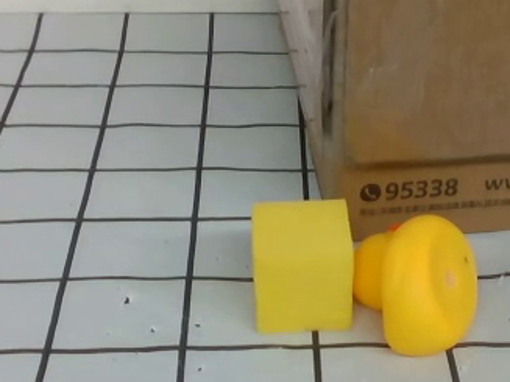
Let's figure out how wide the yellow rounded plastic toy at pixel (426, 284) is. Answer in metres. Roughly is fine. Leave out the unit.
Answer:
0.04
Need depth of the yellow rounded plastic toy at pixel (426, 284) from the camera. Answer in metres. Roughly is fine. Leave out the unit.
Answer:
0.32
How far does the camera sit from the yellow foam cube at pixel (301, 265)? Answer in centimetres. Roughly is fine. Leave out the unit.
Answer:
33
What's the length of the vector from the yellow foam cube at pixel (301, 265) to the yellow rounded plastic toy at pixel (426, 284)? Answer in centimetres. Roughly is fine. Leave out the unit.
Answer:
4
